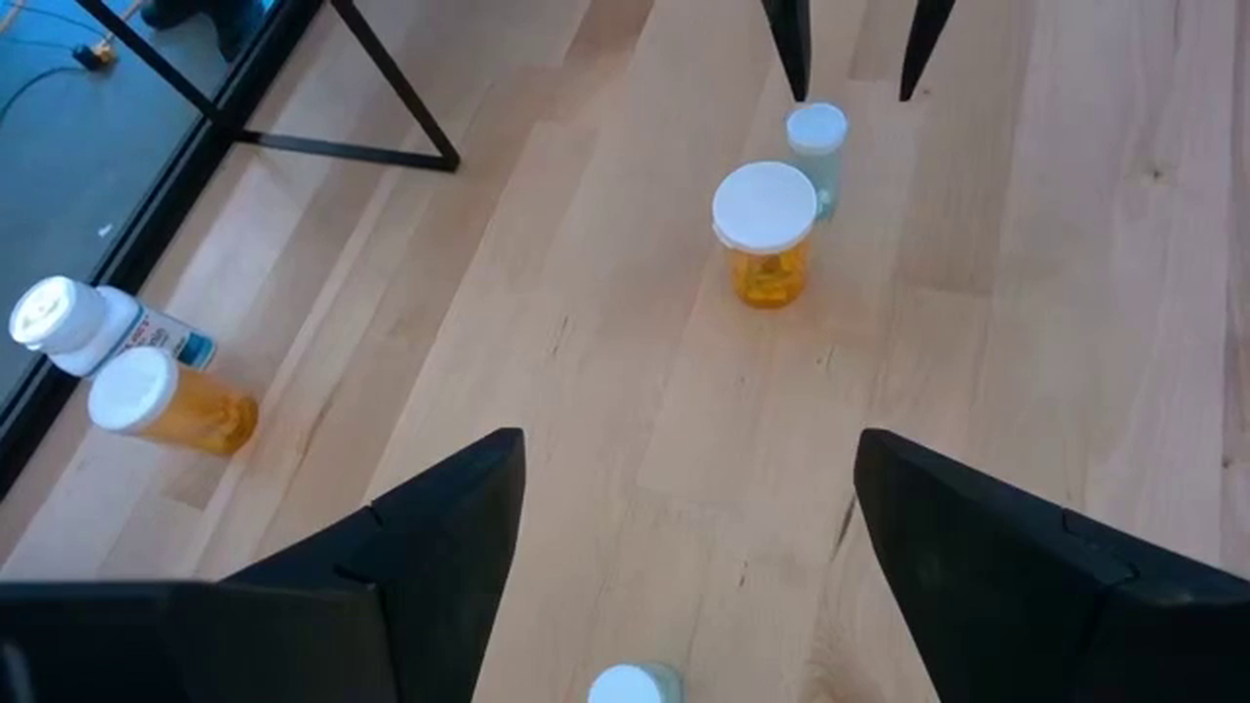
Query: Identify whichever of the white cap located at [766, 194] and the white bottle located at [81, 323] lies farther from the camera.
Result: white bottle
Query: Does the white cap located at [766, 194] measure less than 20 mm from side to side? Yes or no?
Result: no
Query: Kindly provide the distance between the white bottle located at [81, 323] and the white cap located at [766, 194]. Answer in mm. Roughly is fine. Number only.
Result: 357
